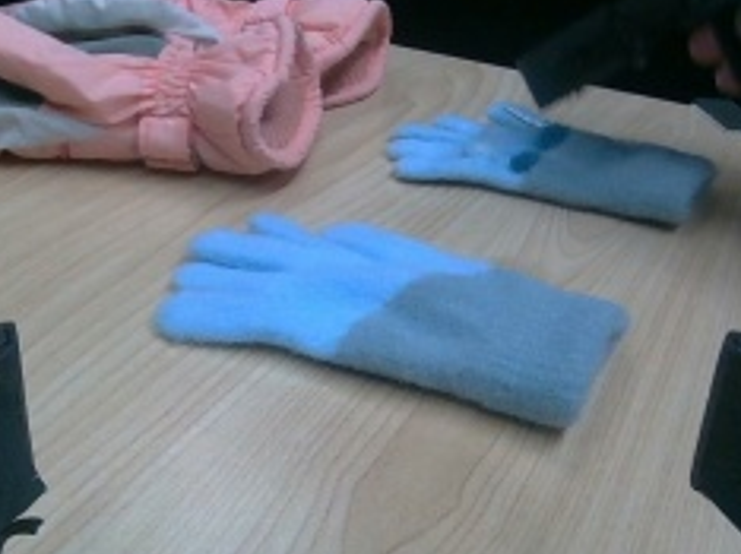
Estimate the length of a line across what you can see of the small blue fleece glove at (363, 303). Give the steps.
True span ≈ 12.8 cm
Edges: (185, 263), (605, 359)
Span in the image = √((605 − 185)² + (359 − 263)²) = 431 px
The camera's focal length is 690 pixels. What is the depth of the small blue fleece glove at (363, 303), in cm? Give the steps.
Distance = focal length × true span ÷ span in the image = 690 × 12.8 ÷ 431 = 20.5 cm
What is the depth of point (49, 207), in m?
0.270
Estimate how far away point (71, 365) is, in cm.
19.5
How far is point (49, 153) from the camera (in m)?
0.291
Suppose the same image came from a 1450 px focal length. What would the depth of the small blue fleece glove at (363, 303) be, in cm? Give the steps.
Distance = focal length × true span ÷ span in the image = 1450 × 12.8 ÷ 431 = 43.1 cm
